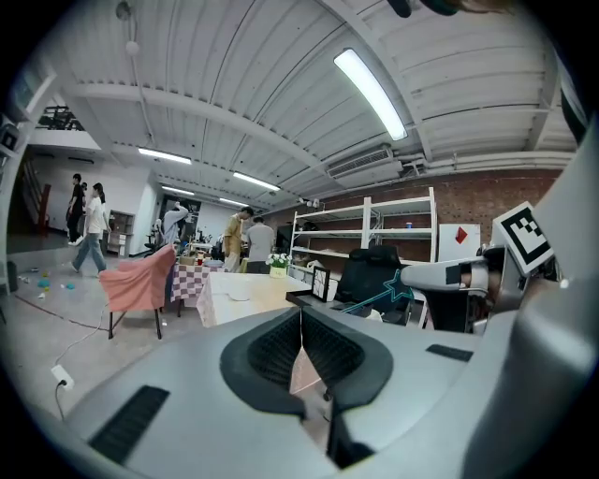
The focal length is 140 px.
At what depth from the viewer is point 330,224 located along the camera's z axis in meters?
3.46

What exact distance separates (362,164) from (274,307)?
2595 mm

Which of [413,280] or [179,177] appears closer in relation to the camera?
[413,280]

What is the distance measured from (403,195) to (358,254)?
5.148ft

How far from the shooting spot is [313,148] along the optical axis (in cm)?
235.9

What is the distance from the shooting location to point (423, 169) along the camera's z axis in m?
1.75

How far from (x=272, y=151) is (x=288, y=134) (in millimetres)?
612

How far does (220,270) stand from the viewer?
4.993 feet

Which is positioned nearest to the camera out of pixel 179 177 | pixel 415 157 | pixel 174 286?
pixel 174 286

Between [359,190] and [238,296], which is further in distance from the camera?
[359,190]

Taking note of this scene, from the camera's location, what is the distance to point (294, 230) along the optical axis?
12.111ft

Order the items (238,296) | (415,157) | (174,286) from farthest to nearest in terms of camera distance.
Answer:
1. (415,157)
2. (174,286)
3. (238,296)

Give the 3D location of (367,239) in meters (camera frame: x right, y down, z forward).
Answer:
(1.050, 0.014, 2.063)

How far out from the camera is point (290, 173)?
11.125 ft

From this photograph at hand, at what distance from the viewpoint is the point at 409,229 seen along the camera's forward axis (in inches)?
63.56

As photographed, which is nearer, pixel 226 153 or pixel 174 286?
pixel 174 286

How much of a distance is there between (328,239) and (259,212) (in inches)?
138.19

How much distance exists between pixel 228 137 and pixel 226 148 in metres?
0.40

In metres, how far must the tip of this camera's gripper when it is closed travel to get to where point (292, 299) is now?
0.49

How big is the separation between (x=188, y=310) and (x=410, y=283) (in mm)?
2261

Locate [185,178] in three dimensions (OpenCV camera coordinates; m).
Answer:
(-3.762, -2.020, 3.719)

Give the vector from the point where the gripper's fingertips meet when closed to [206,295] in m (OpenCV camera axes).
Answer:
(-0.573, 0.288, 0.624)

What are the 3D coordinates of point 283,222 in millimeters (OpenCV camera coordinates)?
(-615, -635, 5245)

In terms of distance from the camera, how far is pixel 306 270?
3.04 meters

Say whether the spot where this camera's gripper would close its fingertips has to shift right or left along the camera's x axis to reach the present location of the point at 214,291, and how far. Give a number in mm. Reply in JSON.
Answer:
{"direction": "left", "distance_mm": 367}

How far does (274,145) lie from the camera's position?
2.14 metres

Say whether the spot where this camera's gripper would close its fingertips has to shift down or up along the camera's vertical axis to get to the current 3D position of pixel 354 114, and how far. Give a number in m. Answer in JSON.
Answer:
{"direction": "up", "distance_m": 1.752}
